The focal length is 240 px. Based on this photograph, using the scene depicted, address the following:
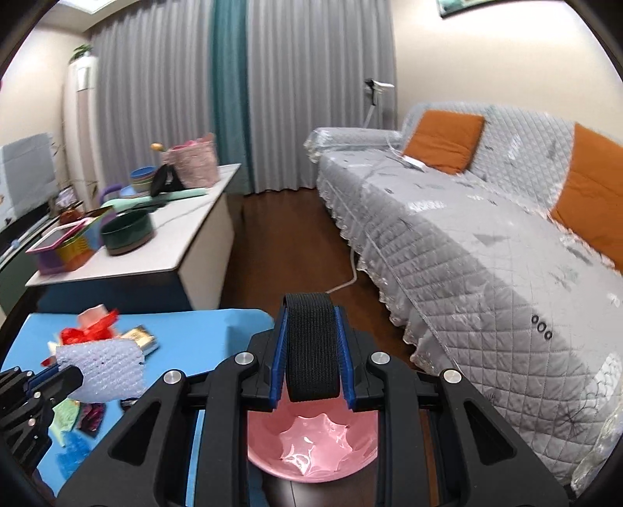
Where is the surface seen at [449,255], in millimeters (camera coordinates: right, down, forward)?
(279, -1, 428)

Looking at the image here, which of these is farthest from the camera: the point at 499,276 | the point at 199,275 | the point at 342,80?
the point at 342,80

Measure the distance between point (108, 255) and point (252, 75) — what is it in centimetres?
195.4

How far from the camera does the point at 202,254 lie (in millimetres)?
526

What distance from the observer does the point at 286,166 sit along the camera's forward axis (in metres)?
2.093

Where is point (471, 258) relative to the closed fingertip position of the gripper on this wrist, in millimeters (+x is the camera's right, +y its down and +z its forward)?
(294, -31, 240)

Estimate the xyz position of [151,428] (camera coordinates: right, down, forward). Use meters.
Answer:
(-0.048, 0.052, 0.045)

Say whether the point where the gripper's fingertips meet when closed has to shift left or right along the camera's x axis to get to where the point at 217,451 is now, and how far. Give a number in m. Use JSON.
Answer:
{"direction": "left", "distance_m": 0.023}

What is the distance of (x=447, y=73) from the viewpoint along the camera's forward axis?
1.065 meters

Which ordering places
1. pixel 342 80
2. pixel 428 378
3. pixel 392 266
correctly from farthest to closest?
1. pixel 342 80
2. pixel 392 266
3. pixel 428 378

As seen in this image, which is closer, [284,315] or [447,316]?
[284,315]

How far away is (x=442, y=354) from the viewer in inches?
17.88

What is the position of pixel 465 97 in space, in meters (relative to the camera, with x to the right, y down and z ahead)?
(0.945, -0.972, 0.994)

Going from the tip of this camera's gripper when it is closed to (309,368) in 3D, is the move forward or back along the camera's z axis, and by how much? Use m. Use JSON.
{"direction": "back", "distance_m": 0.026}

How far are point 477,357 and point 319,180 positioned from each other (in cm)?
146.5

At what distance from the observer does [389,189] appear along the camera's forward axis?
28.10 inches

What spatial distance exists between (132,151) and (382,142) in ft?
7.346

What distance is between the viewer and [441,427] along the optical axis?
2.04 inches

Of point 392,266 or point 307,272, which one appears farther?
point 307,272

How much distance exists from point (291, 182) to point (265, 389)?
88.31 inches

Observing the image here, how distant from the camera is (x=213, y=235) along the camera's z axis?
64.5 cm

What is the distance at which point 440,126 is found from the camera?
1056mm

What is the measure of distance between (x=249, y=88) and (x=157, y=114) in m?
0.879

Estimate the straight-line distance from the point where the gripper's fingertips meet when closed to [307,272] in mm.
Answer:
945

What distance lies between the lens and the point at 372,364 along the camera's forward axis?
0.244ft

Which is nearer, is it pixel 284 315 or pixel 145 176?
pixel 284 315

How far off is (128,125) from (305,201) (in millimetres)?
1899
